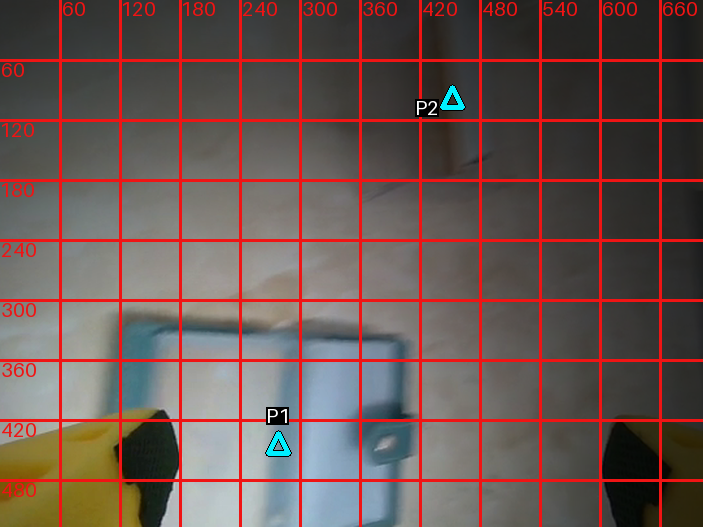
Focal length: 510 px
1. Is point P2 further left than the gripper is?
no
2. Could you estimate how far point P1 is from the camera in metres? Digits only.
0.239
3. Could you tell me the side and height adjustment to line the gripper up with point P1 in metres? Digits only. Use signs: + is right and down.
(-0.052, +0.114)
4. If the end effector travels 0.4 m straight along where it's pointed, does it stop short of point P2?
no
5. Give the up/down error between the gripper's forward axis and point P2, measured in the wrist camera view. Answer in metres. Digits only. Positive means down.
-0.030
